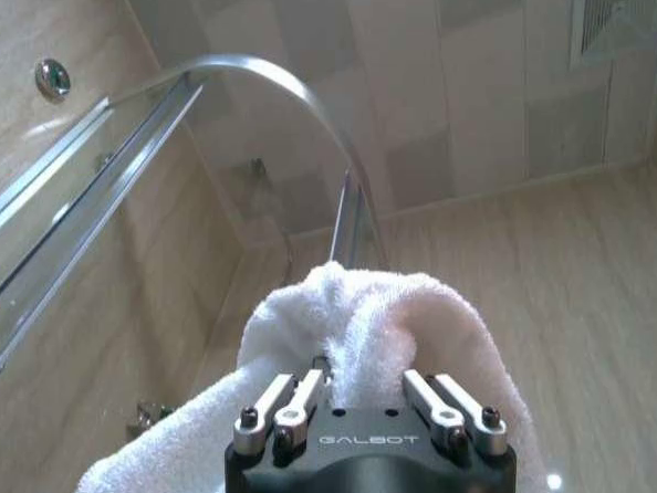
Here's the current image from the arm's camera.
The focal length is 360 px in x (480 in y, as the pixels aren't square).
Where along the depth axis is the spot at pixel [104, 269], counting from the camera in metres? 1.25
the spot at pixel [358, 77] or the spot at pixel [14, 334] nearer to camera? spot at pixel [14, 334]
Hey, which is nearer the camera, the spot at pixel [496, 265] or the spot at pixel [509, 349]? spot at pixel [509, 349]
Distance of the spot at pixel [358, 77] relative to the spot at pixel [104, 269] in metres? 1.07
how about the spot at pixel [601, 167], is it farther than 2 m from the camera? no
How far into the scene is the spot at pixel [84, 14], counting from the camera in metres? 1.29
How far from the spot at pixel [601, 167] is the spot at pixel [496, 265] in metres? 0.59
